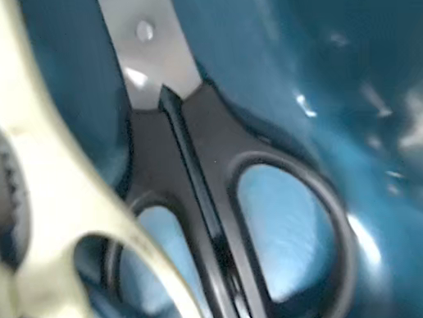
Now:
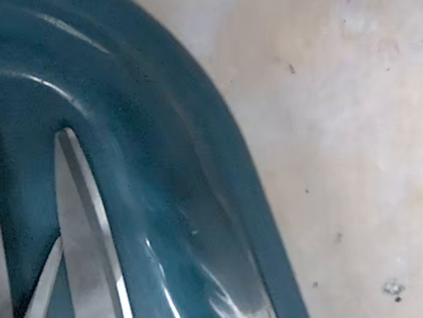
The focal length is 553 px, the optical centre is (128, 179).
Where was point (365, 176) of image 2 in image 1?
out of view
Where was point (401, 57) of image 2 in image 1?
out of view
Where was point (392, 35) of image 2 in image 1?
out of view
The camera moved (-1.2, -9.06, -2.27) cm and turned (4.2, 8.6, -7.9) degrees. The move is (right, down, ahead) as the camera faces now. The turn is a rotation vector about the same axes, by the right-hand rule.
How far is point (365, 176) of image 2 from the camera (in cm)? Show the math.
Match in image 1: out of view, so can't triangulate
Depth ~ 16.5 cm
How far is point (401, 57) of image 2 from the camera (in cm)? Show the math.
Match in image 1: out of view, so can't triangulate
Depth ~ 16.0 cm
